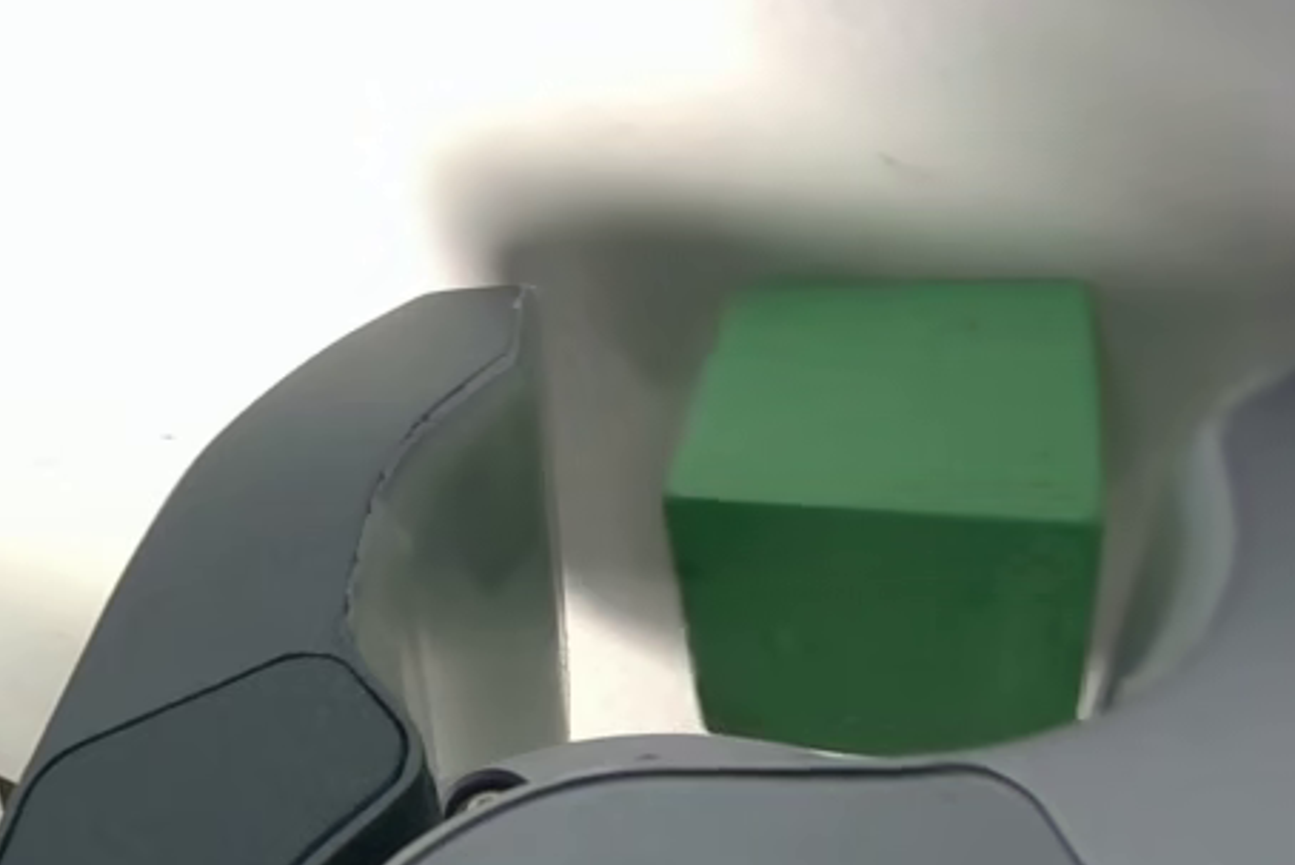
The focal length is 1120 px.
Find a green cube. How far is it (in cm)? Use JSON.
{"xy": [882, 501], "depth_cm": 10.1}
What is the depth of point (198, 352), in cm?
17.9
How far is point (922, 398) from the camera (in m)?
0.11
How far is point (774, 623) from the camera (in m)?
0.11
